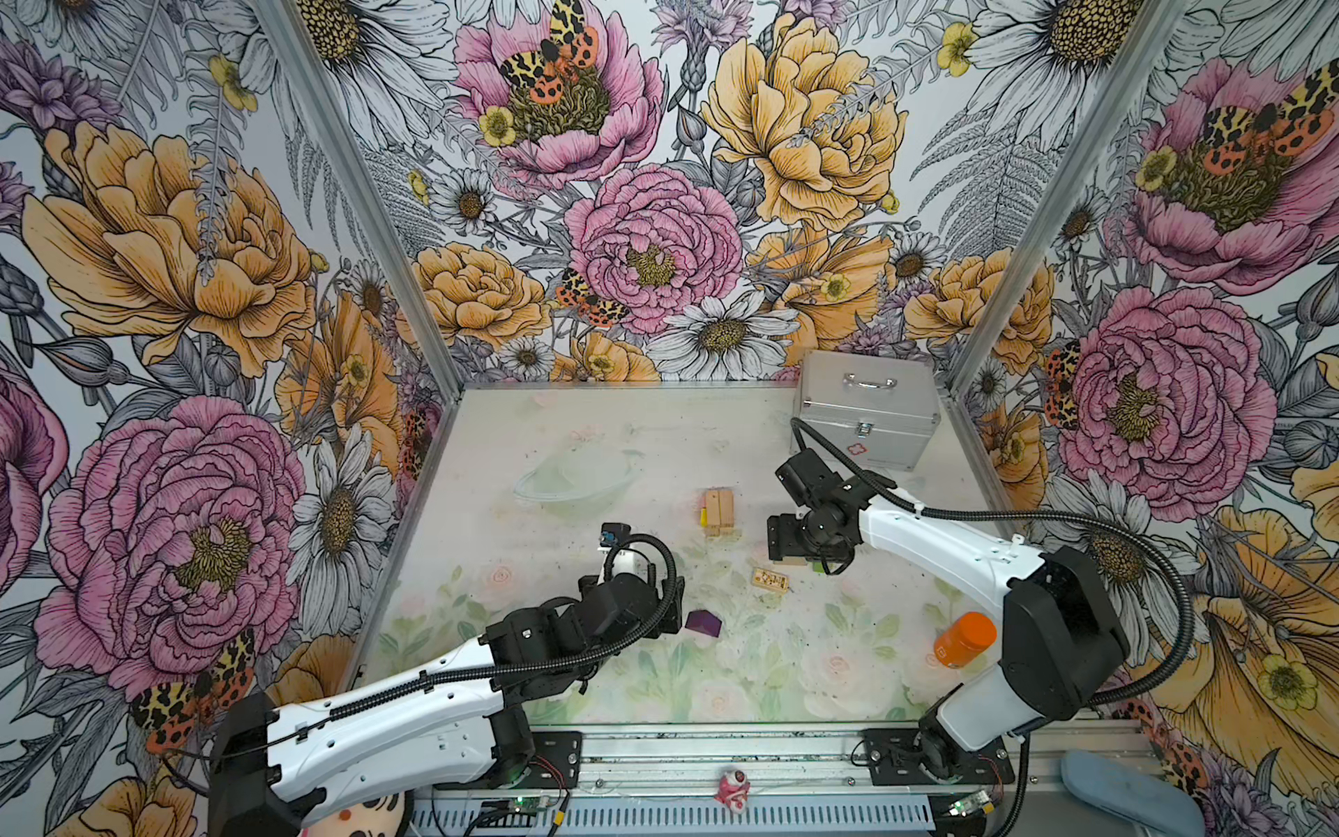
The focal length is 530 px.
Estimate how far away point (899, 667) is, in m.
0.845
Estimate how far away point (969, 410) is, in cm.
124.8
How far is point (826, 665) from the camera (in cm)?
84.3
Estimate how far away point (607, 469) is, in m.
1.085
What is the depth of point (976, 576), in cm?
49.9
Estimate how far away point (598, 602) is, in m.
0.542
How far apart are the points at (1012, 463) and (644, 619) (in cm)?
90.2
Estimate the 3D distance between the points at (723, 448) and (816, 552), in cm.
40.4
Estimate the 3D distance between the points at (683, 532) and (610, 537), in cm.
35.4
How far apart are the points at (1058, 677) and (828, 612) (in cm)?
47.3
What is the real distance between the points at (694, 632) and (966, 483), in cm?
63.2
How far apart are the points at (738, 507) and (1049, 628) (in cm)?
63.0
